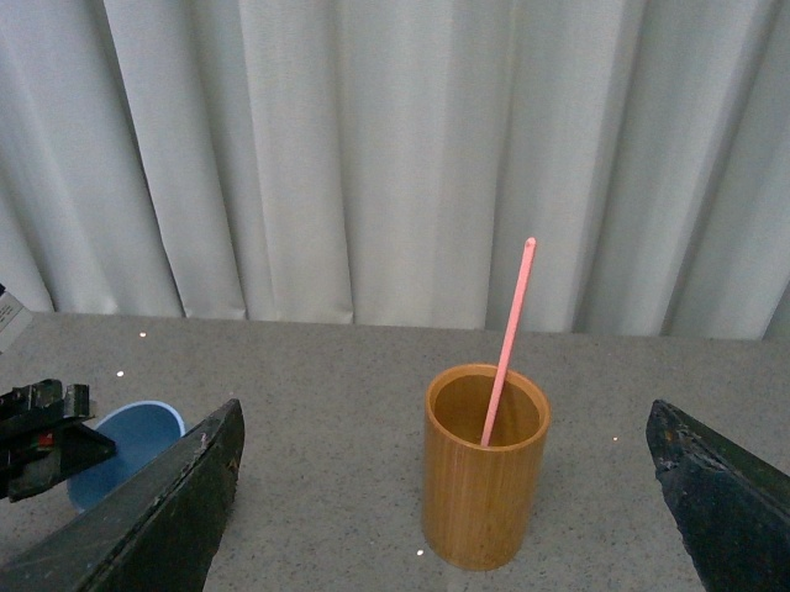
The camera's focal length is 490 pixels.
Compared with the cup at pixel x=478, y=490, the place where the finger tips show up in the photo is higher.
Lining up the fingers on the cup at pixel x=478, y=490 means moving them 4.5cm to the right and 19.1cm down.
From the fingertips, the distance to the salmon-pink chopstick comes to 26.0cm.
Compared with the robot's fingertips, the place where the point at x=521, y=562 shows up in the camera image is lower.
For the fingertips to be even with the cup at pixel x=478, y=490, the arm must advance 13.5cm.
